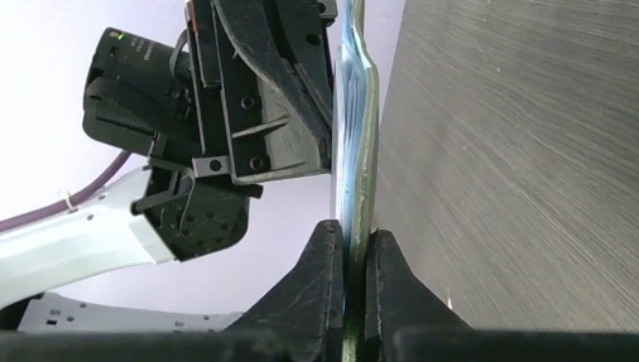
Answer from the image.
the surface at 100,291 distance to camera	846 mm.
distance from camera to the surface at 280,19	259 mm.
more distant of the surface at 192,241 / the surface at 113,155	The surface at 113,155.
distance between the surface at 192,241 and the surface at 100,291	528 mm.
